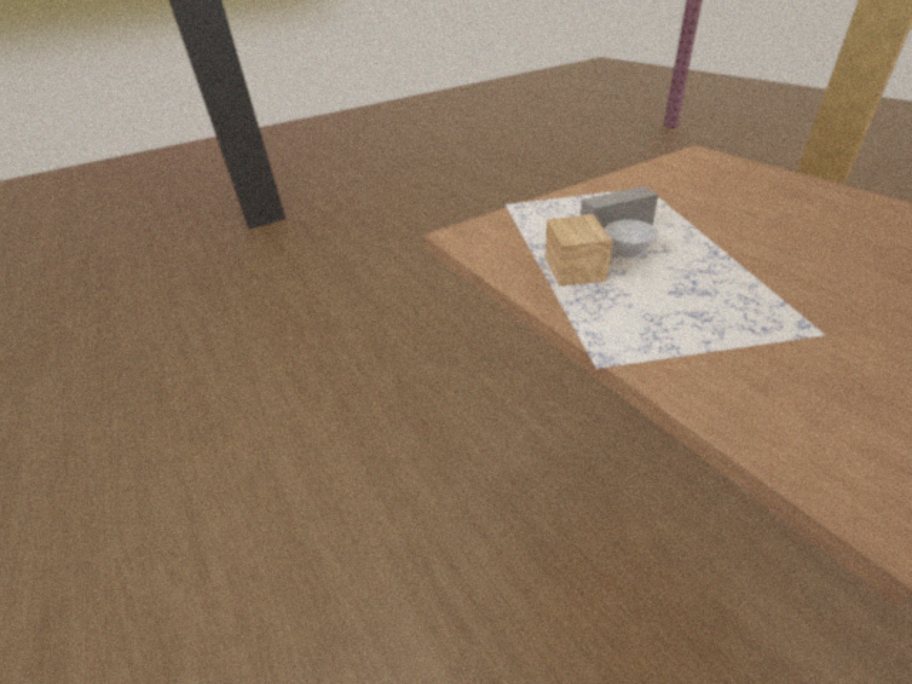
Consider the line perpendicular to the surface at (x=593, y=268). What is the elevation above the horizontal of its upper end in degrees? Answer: About 0 degrees
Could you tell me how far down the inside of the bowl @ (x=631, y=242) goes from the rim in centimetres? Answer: About 3.4 cm
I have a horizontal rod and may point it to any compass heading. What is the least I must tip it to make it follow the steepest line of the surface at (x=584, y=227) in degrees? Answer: About 0 degrees
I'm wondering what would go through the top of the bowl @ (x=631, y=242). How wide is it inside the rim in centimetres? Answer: About 8.0 cm
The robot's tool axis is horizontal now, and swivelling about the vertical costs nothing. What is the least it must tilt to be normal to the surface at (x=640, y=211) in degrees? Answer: About 0 degrees
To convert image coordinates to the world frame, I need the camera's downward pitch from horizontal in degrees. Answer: About 38 degrees
